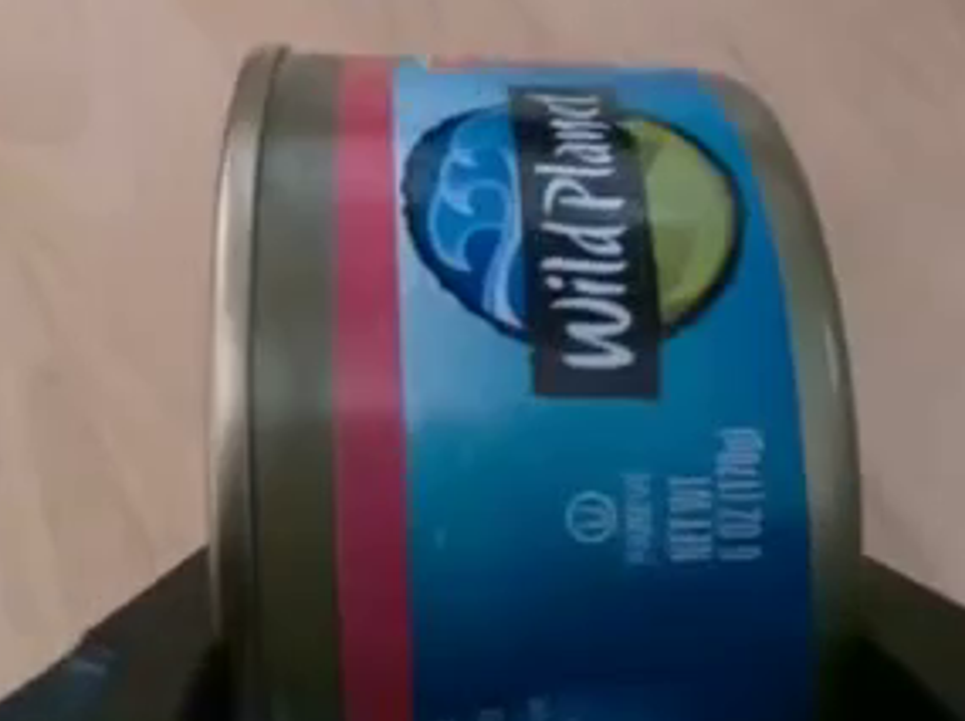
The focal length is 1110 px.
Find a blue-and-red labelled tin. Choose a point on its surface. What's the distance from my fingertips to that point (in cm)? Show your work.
Where the fingertips would meet: pixel (520, 567), depth ≈ 10.9 cm
Blue-and-red labelled tin: pixel (536, 499), depth ≈ 7.4 cm
Ahead = object depth - fingertip depth = 7.4 - 10.9 = -3.5 cm
Right of the fingertips ≈ -0.2 cm
Down from the fingertips ≈ -1.1 cm
Total distance = sqrt(ahead^2 + right^2 + down^2) = sqrt((-3.5)^2 + (-0.2)^2 + (-1.1)^2) = 3.7 cm
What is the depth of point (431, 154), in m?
0.083
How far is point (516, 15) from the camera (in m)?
0.174
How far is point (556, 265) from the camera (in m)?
0.078
